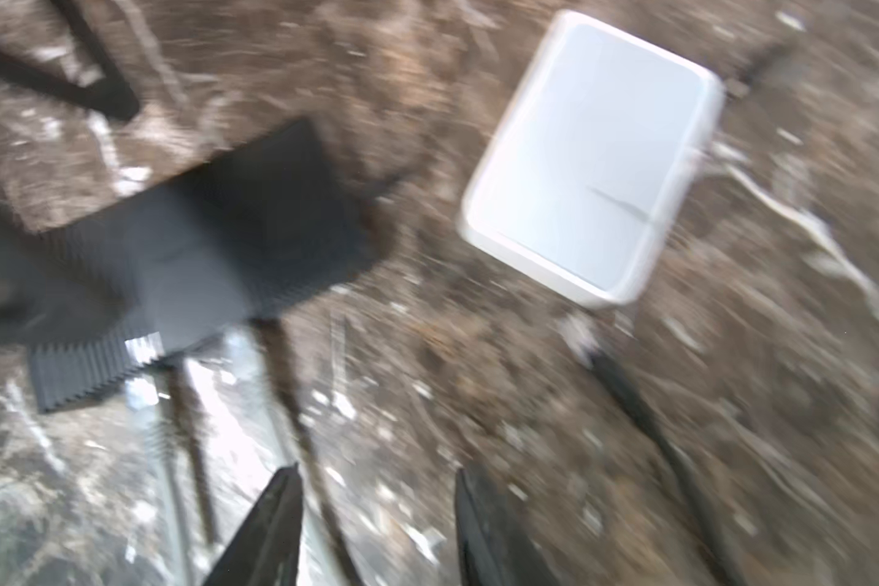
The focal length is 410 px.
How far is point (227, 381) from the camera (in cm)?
18.1
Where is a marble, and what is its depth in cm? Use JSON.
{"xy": [263, 15], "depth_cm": 21.6}
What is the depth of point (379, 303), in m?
0.183
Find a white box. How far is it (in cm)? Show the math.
Location: (582, 178)
Edges: (536, 279), (644, 41)
Size in pixels = sqrt((644 - 536)^2 + (279 - 41)^2) = 261 px
Real size: about 10.7 cm
Distance from the camera = focal length * real size / size in pixels = 410 * 10.7 / 261 = 16.8 cm
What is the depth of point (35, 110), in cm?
21.3
